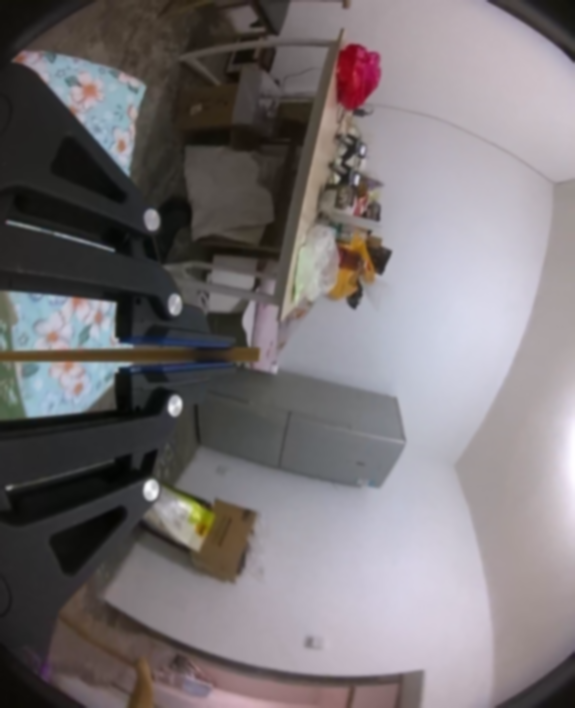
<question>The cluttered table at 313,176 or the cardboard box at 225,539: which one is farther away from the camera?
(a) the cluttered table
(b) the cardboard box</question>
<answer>b</answer>
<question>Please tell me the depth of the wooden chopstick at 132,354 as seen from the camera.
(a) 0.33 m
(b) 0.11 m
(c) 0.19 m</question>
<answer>b</answer>
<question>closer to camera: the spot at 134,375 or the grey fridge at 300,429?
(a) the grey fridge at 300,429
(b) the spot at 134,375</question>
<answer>b</answer>
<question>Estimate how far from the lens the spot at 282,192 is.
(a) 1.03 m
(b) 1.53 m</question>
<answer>b</answer>
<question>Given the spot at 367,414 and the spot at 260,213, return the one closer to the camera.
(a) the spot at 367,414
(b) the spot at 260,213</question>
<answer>b</answer>
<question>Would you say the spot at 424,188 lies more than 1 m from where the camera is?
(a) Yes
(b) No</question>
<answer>a</answer>
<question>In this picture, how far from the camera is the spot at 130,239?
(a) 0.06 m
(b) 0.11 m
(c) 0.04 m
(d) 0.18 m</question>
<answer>a</answer>
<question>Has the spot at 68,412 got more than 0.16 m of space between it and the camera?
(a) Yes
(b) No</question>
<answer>a</answer>
